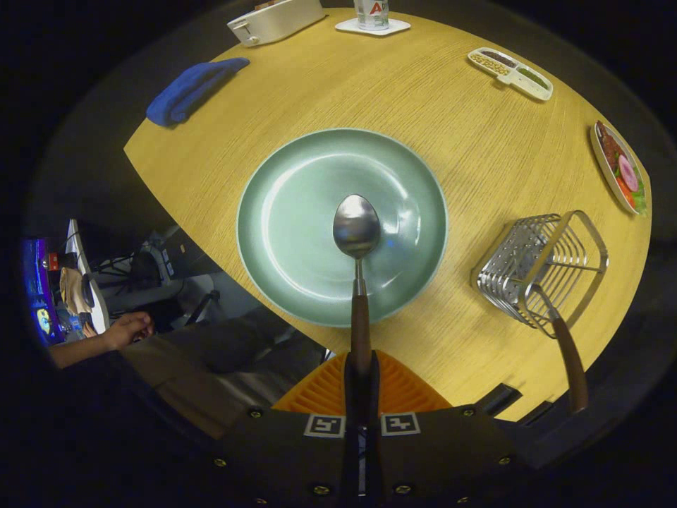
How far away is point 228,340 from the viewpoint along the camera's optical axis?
1.541ft

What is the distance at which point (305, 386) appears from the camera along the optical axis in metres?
0.093

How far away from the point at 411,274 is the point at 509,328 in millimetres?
154

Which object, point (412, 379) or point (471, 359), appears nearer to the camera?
point (412, 379)

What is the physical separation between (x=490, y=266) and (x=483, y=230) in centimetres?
5.8

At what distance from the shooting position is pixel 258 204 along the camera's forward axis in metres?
0.240

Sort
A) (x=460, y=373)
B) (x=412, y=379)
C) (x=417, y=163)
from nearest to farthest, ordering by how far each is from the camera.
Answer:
(x=412, y=379) < (x=417, y=163) < (x=460, y=373)

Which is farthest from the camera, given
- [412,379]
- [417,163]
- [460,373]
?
[460,373]

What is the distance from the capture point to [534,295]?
0.597 feet

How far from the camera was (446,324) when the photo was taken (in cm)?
22.6

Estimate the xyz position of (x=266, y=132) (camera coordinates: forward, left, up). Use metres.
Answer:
(0.254, 0.098, 0.181)

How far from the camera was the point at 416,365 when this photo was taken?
23.3 centimetres

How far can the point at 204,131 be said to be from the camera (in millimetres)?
271

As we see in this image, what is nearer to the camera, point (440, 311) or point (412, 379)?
point (412, 379)

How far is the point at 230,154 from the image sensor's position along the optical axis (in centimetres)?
26.4

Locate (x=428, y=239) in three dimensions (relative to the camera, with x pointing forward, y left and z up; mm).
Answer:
(206, -84, 16)

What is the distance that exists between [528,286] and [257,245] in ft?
0.825

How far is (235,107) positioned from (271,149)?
0.140m

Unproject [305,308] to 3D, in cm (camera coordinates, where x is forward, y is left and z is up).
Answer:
(22.8, 3.5, -6.3)

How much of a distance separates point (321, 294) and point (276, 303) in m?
0.048

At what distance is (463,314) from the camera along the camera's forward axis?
22.2cm

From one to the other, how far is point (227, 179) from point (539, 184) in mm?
394

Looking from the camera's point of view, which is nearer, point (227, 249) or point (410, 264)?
point (410, 264)
